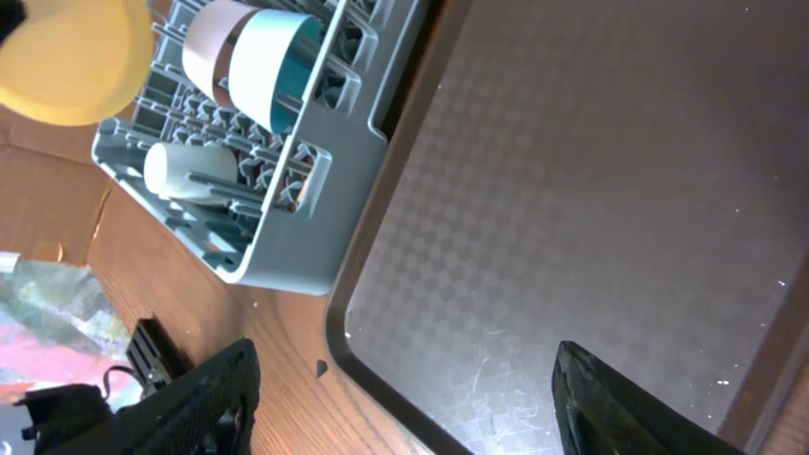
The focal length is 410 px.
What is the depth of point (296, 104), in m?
0.372
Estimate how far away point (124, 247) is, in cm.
73.2
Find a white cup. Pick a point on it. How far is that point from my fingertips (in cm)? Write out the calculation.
Where the fingertips would meet: at (399, 376), depth ~ 9.5 cm
White cup: at (175, 159), depth ~ 45.4 cm
Ahead = object depth - fingertip depth = 45.4 - 9.5 = 35.9 cm
Right of the fingertips ~ -25.1 cm
Down from the fingertips ~ -10.8 cm
Straight-line distance = sqrt(ahead**2 + right**2 + down**2) = sqrt(35.9**2 + (-25.1)**2 + (-10.8)**2) = 45.1 cm
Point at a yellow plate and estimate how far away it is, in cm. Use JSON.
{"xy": [77, 51], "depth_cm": 36.4}
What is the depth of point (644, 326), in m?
0.244
